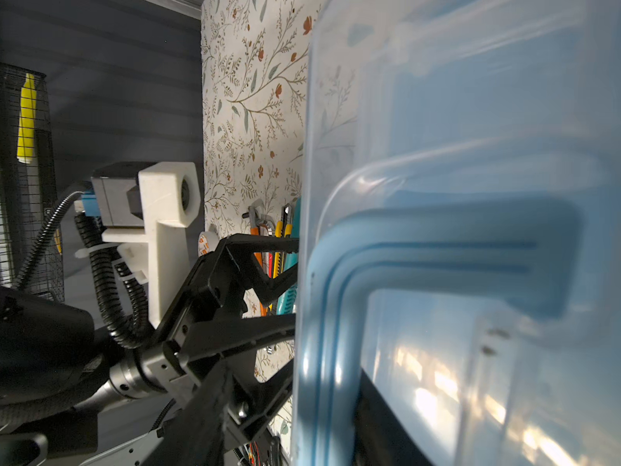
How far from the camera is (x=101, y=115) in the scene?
1.640ft

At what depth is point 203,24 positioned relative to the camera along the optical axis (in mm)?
528

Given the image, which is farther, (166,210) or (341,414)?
(166,210)

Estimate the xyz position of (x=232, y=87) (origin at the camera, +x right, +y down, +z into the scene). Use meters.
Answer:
(-0.138, -0.238, 0.439)

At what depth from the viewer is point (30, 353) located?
12.5 cm

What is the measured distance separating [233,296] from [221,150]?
0.385 metres

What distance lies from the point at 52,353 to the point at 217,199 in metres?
0.426

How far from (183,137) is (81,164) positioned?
0.214 metres

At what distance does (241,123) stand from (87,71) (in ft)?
1.177

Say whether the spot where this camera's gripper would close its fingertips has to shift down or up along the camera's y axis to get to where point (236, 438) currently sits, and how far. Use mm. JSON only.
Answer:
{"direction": "down", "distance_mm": 52}

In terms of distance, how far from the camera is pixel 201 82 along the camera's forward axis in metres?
0.614

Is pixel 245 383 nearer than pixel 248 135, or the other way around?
pixel 245 383

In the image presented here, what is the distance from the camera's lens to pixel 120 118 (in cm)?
52.2

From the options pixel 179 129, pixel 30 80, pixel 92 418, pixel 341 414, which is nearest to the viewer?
pixel 341 414

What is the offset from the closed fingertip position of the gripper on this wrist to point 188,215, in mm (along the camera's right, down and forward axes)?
(-63, -58, 55)

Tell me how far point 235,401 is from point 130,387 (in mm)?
82

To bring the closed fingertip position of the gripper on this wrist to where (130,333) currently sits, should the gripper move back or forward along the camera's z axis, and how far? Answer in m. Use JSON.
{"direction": "forward", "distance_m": 0.048}

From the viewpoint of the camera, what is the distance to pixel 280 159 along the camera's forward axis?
33.8 cm

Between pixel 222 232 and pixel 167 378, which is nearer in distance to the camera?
pixel 167 378

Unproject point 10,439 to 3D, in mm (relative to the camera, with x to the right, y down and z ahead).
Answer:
(-181, 117, 143)

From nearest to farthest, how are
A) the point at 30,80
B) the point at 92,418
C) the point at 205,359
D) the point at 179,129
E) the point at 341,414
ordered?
the point at 341,414, the point at 205,359, the point at 92,418, the point at 30,80, the point at 179,129

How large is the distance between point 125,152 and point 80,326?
1.695ft

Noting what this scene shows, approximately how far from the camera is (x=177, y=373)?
0.430ft

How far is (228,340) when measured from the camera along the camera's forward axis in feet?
0.400

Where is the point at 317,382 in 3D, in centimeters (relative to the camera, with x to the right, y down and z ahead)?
(0.1, 4.1, 7.8)

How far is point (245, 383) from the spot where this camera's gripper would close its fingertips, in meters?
0.057

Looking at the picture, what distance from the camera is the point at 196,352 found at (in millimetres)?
117
